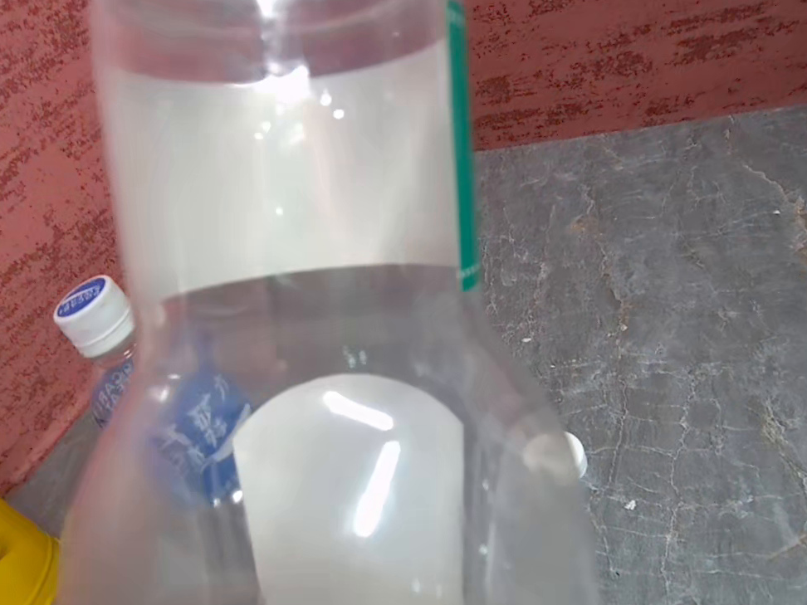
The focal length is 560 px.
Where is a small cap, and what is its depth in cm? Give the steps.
Pixel: (93, 315)
Endpoints: (73, 289), (120, 345)
Size in pixels = √((120 - 73)² + (345 - 289)²) = 73 px
Physical size ≈ 3.3 cm
Depth = focal length × physical size / size in pixels = 560 × 3.3 / 73 = 25.3 cm
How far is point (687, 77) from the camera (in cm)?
56.9
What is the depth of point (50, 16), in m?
0.583
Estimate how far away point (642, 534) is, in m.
0.292
